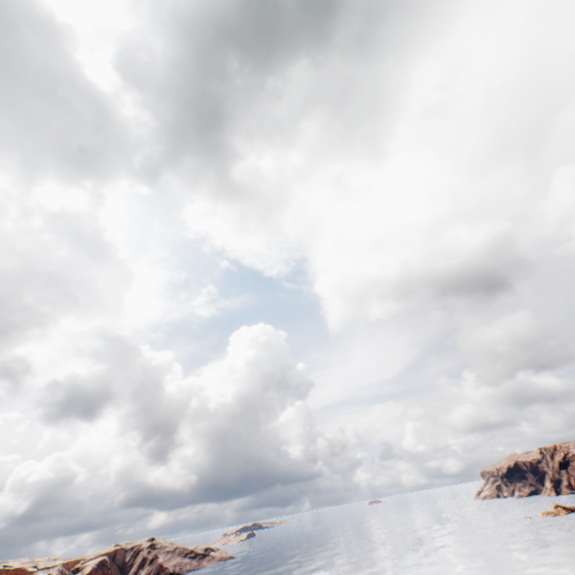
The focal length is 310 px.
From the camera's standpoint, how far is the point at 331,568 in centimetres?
6861

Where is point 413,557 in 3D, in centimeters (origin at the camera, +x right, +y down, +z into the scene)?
(2552, 5479, 6444)

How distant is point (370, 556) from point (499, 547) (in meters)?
28.3

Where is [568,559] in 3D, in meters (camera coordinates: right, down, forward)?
(40.60, 39.36, 46.41)

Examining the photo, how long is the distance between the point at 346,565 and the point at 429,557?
17.8 m

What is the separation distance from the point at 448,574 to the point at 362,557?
103 ft

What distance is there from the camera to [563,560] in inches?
1827

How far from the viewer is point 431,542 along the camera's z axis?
250 feet

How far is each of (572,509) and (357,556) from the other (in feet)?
185

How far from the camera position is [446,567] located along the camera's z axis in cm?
5383

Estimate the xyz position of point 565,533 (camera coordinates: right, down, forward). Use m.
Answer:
(53.07, 46.97, 61.23)

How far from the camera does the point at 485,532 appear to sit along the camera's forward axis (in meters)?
75.7

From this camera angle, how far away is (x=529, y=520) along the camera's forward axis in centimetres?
8079

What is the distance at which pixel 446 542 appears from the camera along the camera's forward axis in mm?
73301

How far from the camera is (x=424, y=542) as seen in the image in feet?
255

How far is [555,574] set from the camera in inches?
1652
